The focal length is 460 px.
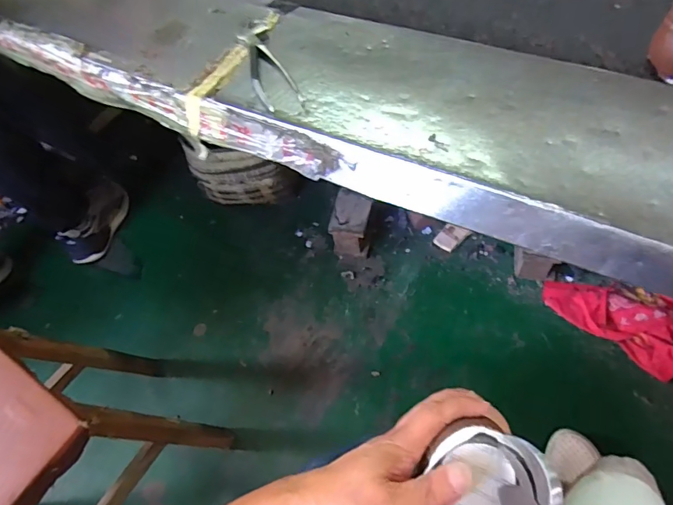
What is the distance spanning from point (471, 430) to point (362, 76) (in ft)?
1.41

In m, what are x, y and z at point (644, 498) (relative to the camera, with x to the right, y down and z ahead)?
(0.318, 0.254, 0.474)

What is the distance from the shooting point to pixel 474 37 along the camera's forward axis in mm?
652

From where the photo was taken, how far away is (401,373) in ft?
3.48

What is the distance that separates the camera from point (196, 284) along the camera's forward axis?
127.5 centimetres

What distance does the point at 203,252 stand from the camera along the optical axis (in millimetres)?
1329

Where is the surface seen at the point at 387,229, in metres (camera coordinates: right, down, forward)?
(0.143, -0.065, 1.291)

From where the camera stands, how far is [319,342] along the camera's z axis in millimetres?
1126

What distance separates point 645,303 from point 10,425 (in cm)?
123.3

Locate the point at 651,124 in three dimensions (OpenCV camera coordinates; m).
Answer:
(0.328, -0.133, 0.469)

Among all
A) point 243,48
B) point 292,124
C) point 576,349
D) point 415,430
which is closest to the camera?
point 415,430

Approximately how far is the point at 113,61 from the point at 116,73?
0.136 feet

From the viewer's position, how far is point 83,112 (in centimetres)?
128.9

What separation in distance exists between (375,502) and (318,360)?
2.624ft

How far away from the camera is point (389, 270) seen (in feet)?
4.00

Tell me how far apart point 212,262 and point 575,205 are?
1.06m

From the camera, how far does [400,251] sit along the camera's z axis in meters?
1.25

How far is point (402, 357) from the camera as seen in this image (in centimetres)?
108.3

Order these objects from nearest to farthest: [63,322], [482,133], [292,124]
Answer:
[482,133], [292,124], [63,322]

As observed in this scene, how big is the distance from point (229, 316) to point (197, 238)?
0.949 ft

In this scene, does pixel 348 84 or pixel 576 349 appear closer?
pixel 348 84

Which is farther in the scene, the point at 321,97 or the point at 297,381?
the point at 297,381
